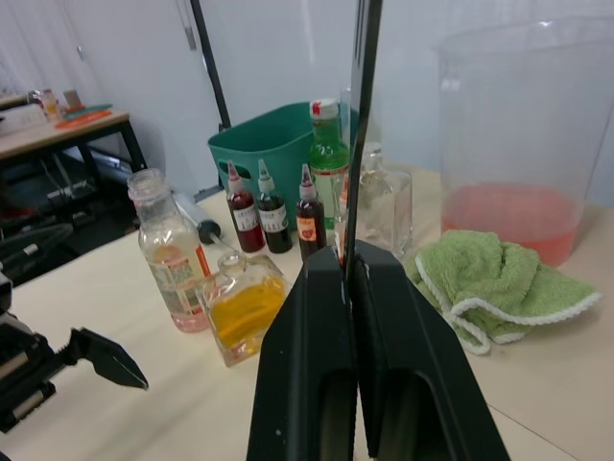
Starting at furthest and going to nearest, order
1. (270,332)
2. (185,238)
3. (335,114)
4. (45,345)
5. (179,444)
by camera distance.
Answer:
(335,114) → (185,238) → (179,444) → (45,345) → (270,332)

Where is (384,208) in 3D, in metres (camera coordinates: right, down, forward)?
(0.096, -0.024, 0.470)

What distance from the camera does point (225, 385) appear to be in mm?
382

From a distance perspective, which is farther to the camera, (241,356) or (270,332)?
(241,356)

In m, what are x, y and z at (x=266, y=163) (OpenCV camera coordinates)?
(-0.058, -0.091, 0.531)

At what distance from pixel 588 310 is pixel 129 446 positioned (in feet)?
1.545

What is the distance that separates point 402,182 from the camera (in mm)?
473

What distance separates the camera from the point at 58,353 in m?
0.271

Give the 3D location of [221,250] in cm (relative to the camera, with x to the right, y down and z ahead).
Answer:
(-13.6, 3.5, 59.2)

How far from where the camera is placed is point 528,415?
0.310 m

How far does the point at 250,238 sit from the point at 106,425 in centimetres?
29.0

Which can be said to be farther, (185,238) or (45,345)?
(185,238)

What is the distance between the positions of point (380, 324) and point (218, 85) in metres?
1.403

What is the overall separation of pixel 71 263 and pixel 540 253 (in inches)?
27.22

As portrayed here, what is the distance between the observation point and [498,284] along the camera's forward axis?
1.187 ft

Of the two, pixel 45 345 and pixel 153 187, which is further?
pixel 153 187

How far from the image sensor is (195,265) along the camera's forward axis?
1.358 ft

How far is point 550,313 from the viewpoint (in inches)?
13.90

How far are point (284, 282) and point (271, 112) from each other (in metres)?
0.410

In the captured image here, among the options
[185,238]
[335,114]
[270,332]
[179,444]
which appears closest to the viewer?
[270,332]

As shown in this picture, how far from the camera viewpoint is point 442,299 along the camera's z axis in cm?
40.6

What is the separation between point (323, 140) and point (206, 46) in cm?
95.1

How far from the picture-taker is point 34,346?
0.261m
